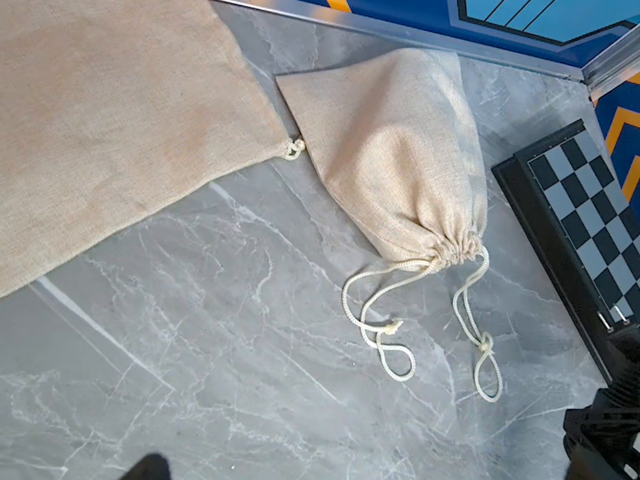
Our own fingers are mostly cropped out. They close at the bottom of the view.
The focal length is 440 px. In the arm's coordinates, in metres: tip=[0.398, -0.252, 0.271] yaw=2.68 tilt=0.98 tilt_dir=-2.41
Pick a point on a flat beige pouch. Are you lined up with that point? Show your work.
Flat beige pouch: at (41, 104)
Where the gripper would land if lowered vertically: (189, 445)
Offset right in the image ≈ -0.135 m
Offset up in the image ≈ 0.212 m
Image right, in the arm's axes = (cos(yaw), sin(yaw)) = (cos(2.68), sin(2.68)) = (-0.895, 0.445)
Image up, in the arm's axes = (-sin(yaw), cos(yaw)) = (-0.445, -0.895)
Move = offset right * image right + offset up * image up = -0.135 * (-0.895, 0.445) + 0.212 * (-0.445, -0.895) = (0.026, -0.250) m
Goal = tip + move = (0.398, -0.252) + (0.026, -0.250) = (0.424, -0.502) m
Distance to move = sqrt(0.026^2 + (-0.250)^2) = 0.251 m
Lined up (within 0.02 m)? 0.251 >= 0.02, so no
